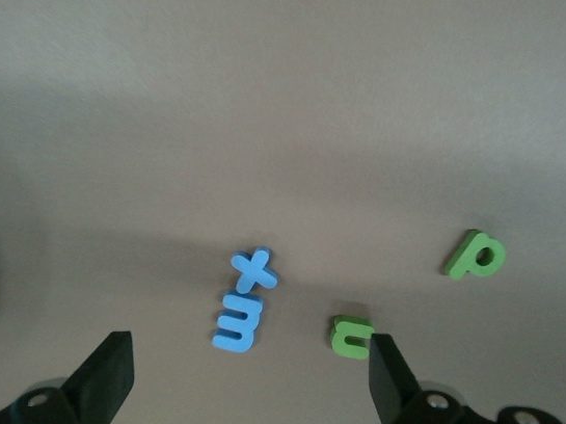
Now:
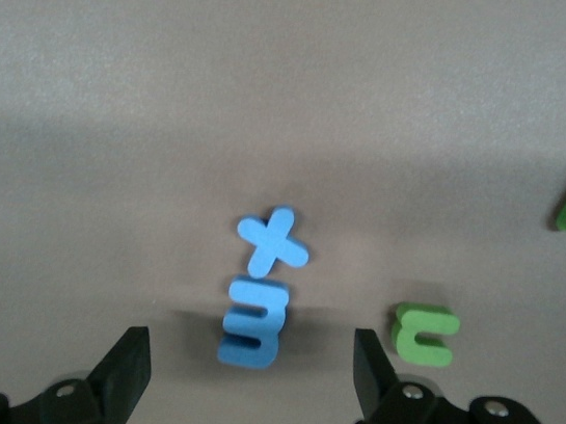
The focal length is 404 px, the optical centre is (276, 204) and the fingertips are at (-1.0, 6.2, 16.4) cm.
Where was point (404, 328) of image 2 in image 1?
[338, 333]
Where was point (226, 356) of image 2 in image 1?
[218, 343]
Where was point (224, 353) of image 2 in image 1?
[217, 341]
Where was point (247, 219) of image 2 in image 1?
[237, 255]
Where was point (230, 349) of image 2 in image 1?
[221, 338]
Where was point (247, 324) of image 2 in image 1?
[233, 323]
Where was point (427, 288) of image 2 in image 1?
[356, 306]
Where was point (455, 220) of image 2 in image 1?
[378, 264]
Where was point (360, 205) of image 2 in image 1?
[315, 250]
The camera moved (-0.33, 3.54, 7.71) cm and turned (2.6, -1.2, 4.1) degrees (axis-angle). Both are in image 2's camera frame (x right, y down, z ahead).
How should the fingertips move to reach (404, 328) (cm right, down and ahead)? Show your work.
In image 1: (338, 333)
Lens distortion: small
Corrected for the turn = (338, 333) rotated by (-2.6, 1.2, -4.1) degrees = (358, 349)
Shift in x = 358 - 404 = -46 px
Pixels from centre = 358 - 276 = 82 px
Depth = (focal length × move right - pixels from centre × move ahead) / shift = (404 × (-0.33) - 82 × 7.71) / (-46) = (-133.32 - 632.22) / (-46) = -765.54 / (-46) = 16.6 cm
Right of the camera = (x - centre x) × depth / focal length = (404 - 276) × 16.6 / 404 = 5.3 cm
Down from the camera = (y - centre y) × depth / focal length = (328 - 204) × 16.6 / 404 = 5.1 cm
Offset = (right, down, depth) - fingertips = (5.3, 5.1, 16.6) - (-1.0, 6.2, 16.4) = (6.3, -1.1, 0.2) cm
If I closed now, would that point be between the fingertips? no
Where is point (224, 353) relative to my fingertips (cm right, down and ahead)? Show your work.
In image 1: (217, 341)
Lens distortion: small
Corrected for the turn = (217, 341) rotated by (-2.6, 1.2, -4.1) degrees = (235, 365)
Shift in y = 365 - 353 = 12 px
Pixels from centre = 365 - 204 = 161 px
Depth = (focal length × move down - pixels from centre × move ahead) / shift = (404 × 3.54 - 161 × 7.71) / 12 = (1430.16 - 1241.31) / 12 = 188.85 / 12 = 15.7 cm
Right of the camera = (x - centre x) × depth / focal length = (224 - 276) × 15.7 / 404 = -2.0 cm
Down from the camera = (y - centre y) × depth / focal length = (353 - 204) × 15.7 / 404 = 5.8 cm
Offset = (right, down, depth) - fingertips = (-2.0, 5.8, 15.7) - (-1.0, 6.2, 16.4) = (-1.0, -0.4, -0.7) cm
If I closed now, would that point be between the fingertips? yes
